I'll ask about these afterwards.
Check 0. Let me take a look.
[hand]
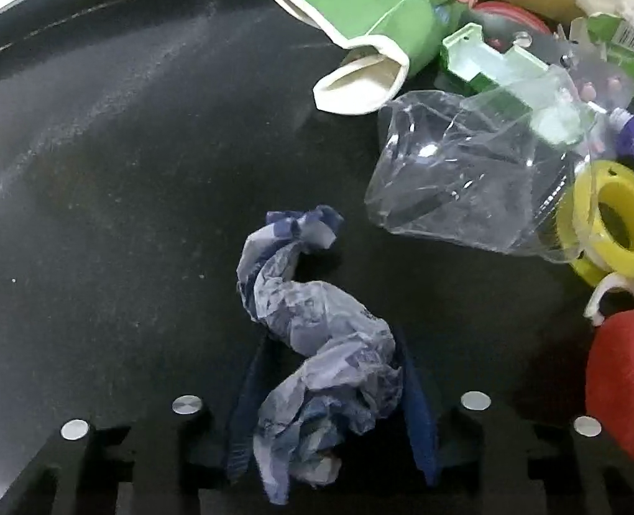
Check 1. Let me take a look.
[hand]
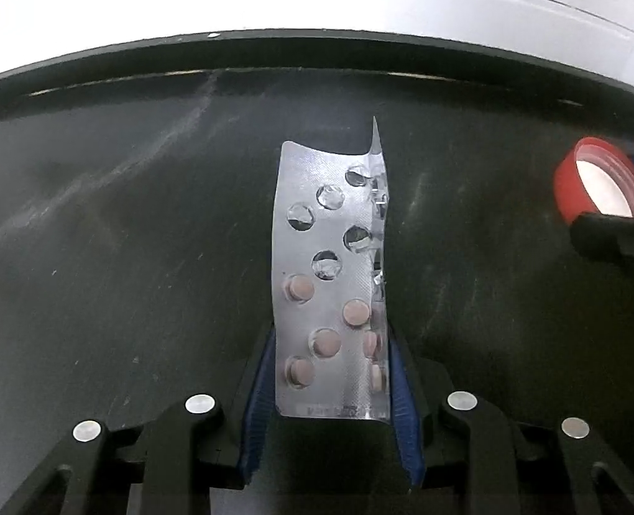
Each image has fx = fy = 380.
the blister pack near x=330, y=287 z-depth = 12.2cm
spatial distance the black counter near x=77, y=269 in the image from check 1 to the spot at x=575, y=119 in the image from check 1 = 50.4cm
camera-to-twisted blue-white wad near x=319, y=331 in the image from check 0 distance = 11.0cm
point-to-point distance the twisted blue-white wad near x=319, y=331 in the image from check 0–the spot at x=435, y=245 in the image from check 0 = 6.0cm
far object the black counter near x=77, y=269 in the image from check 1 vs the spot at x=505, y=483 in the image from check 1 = the black counter near x=77, y=269 in the image from check 1
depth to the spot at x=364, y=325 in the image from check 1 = 11.6cm
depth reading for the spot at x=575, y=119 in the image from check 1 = 33.5cm
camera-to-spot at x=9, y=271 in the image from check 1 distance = 24.4cm
